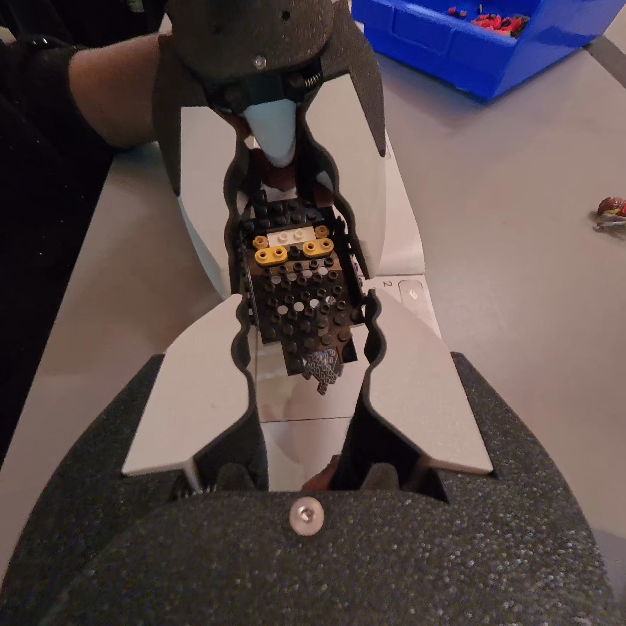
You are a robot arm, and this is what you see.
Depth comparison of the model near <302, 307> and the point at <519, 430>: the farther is the model near <302, 307>.
